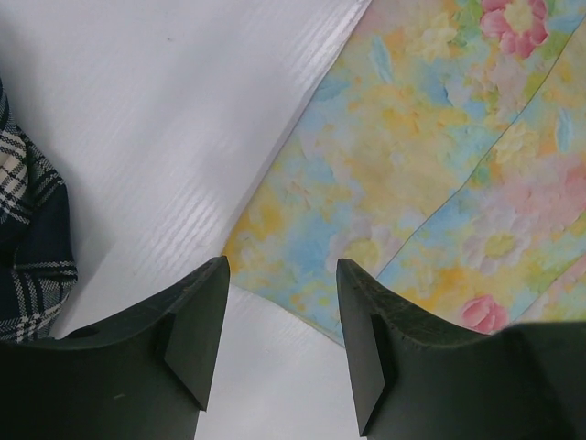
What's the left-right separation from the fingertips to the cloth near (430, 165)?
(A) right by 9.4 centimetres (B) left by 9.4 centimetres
A
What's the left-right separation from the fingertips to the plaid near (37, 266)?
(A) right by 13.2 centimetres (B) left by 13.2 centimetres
B
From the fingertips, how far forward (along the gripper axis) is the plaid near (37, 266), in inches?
0.8 inches
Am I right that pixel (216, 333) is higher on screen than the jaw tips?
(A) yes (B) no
B
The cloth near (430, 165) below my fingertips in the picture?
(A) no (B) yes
A
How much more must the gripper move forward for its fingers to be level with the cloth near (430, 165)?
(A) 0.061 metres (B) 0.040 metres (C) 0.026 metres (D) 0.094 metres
D
